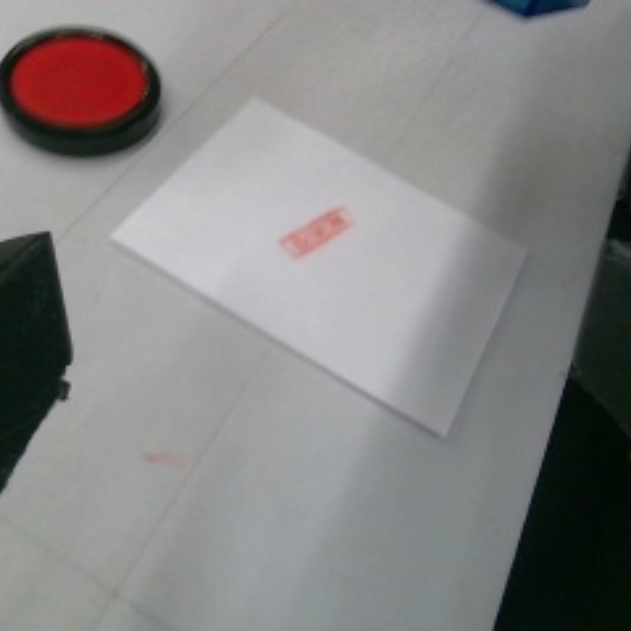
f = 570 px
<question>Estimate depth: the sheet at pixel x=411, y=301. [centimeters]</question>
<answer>23 centimeters</answer>
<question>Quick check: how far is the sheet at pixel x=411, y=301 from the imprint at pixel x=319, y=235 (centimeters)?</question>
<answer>5 centimeters</answer>
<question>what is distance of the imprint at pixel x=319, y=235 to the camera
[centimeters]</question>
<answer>24 centimeters</answer>
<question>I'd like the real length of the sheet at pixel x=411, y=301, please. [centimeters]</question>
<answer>15 centimeters</answer>
